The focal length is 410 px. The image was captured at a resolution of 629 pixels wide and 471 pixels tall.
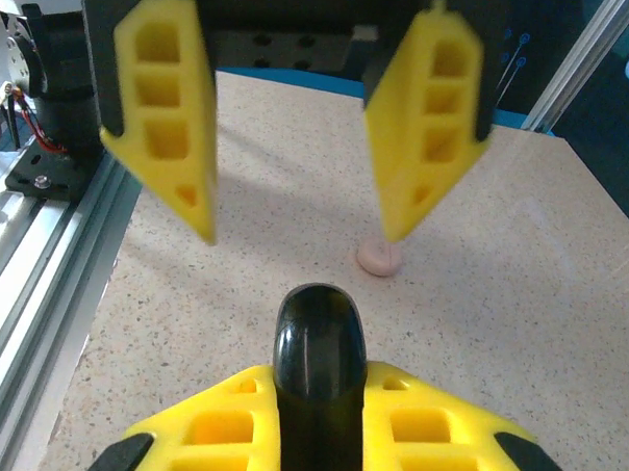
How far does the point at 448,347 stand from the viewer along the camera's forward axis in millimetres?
390

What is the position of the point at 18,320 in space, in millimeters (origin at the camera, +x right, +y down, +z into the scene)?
(-232, 67, 315)

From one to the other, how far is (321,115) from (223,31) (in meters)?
0.512

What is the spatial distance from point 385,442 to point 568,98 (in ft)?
2.999

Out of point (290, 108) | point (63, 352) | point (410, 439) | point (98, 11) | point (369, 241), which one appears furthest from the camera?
point (290, 108)

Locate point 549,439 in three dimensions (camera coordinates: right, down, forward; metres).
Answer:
(0.204, 0.177, 0.348)

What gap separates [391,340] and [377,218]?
0.540 feet

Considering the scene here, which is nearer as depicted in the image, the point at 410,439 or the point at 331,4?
the point at 410,439

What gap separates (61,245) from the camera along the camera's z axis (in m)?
0.371

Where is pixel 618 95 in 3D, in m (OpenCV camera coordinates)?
(0.517, -0.239, 0.688)

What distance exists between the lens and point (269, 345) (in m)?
0.350

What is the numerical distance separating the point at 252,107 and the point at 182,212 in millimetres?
536

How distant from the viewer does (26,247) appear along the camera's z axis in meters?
0.361

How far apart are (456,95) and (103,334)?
12.55 inches

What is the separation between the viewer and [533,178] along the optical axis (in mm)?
653

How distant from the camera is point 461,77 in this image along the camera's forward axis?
11.3 cm

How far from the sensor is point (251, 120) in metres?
0.584

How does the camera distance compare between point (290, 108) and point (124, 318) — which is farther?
point (290, 108)

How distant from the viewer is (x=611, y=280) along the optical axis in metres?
0.518

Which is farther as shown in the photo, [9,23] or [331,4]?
[9,23]

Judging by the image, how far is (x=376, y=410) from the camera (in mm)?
69

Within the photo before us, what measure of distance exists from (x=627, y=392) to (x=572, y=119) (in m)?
0.566

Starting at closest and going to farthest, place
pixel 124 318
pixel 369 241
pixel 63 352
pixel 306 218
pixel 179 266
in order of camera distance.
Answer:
pixel 63 352
pixel 124 318
pixel 179 266
pixel 369 241
pixel 306 218
